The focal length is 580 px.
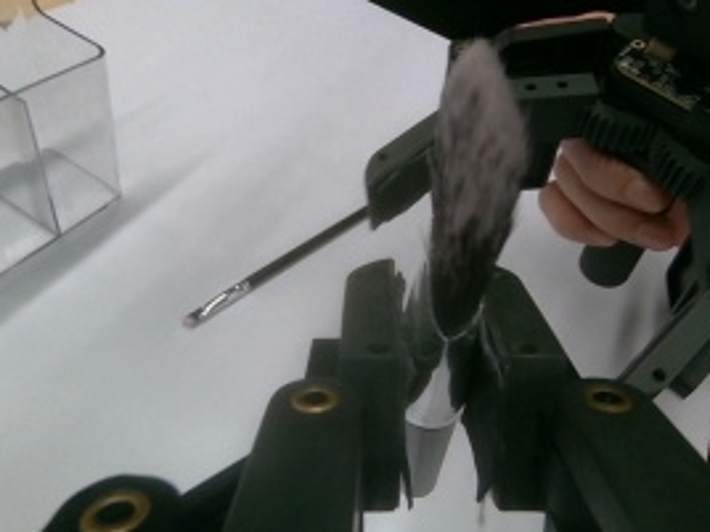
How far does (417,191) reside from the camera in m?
0.190

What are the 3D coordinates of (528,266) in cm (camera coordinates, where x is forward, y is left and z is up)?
(34.2, -10.4, 0.0)

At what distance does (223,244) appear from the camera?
11.97 inches

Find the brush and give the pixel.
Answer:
(472, 207)

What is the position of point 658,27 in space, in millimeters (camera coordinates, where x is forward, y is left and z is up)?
(179, -96, 76)

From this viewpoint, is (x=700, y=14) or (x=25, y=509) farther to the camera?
(x=25, y=509)

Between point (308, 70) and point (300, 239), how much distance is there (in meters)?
0.169

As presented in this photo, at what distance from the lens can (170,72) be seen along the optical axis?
39.0 cm

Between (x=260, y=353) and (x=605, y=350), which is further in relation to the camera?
(x=605, y=350)

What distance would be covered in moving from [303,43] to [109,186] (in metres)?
0.218

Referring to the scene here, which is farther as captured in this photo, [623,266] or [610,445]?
[623,266]

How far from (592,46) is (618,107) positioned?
0.027 meters

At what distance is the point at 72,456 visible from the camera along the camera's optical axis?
0.222 m

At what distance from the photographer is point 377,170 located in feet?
0.572

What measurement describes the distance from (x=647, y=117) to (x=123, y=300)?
0.229 meters

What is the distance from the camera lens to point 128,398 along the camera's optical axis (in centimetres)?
24.1

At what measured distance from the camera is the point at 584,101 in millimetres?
182

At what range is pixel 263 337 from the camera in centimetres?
27.3
